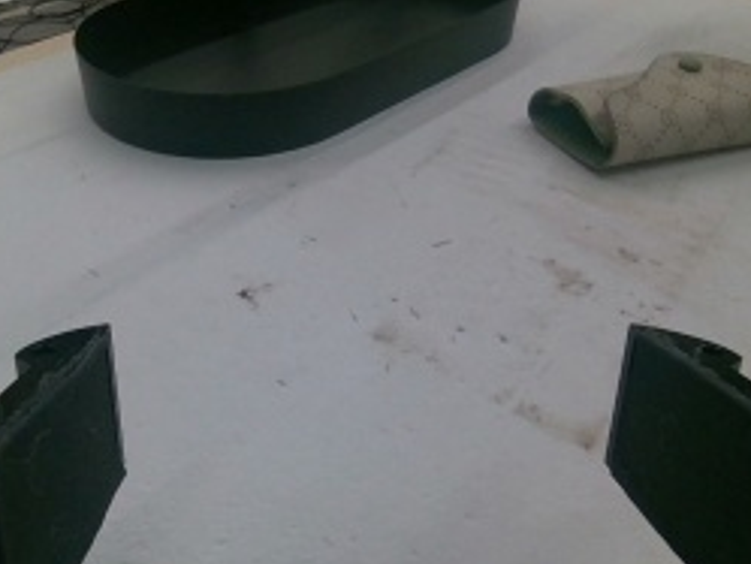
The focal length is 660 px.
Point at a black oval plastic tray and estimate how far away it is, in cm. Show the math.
Pixel: (224, 76)
Opposite edges: (82, 75), (453, 75)
Size in pixels = 453 − 82 = 371 px
Actual size ≈ 20.4 cm
Distance = focal length × actual size ÷ size in pixels = 660 × 20.4 ÷ 371 = 36.3 cm
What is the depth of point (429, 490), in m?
0.174
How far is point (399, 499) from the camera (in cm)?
17.1
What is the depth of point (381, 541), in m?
0.162
